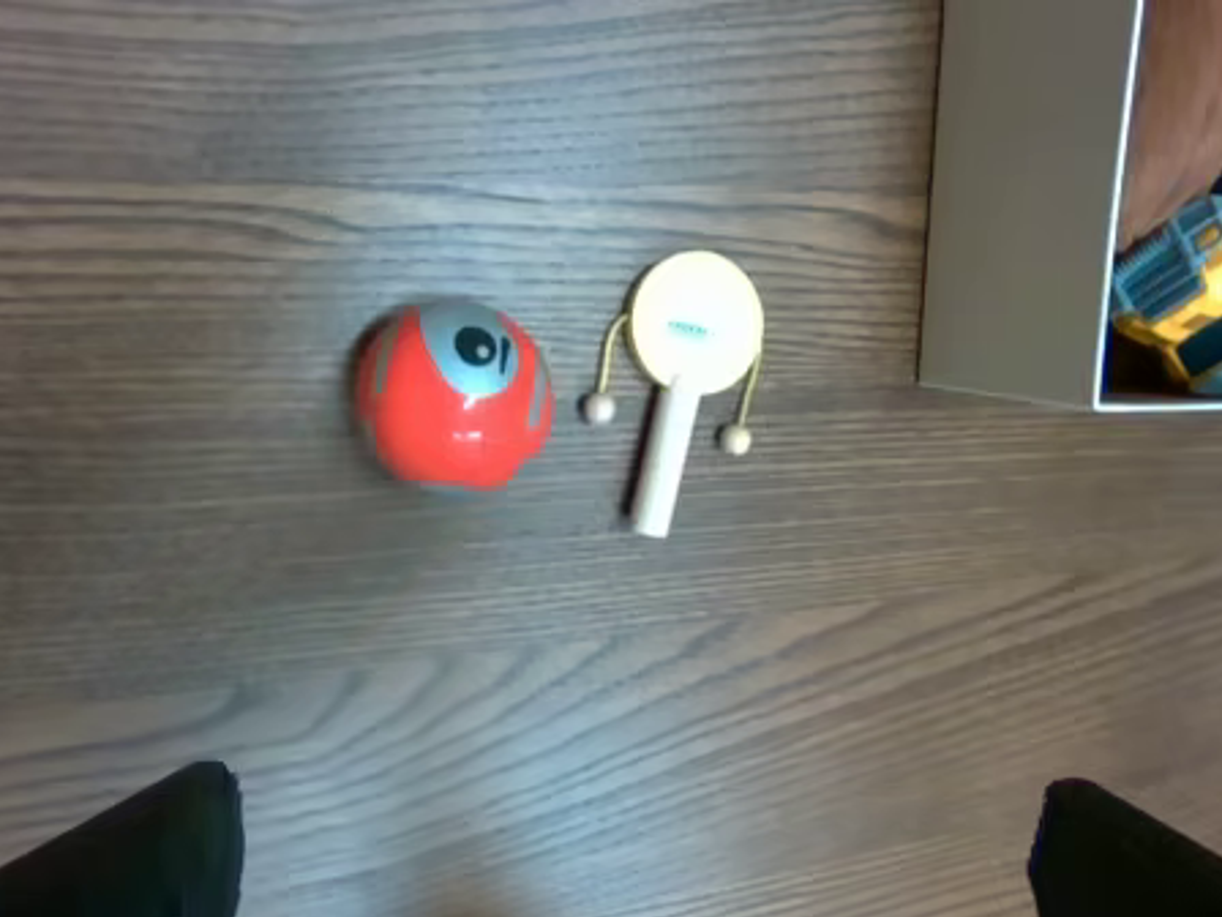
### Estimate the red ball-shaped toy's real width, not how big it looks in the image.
2.2 in

